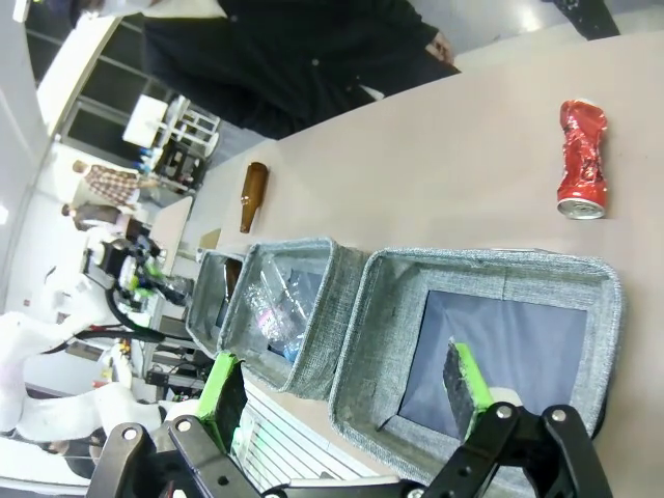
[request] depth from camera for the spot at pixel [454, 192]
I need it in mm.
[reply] about 477 millimetres
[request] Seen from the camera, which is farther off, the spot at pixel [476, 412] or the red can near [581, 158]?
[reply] the red can near [581, 158]
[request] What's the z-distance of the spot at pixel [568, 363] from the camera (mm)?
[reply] about 296 millimetres
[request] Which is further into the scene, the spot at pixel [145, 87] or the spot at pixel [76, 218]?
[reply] the spot at pixel [145, 87]
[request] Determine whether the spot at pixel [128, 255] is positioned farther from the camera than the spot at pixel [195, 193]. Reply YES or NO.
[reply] NO
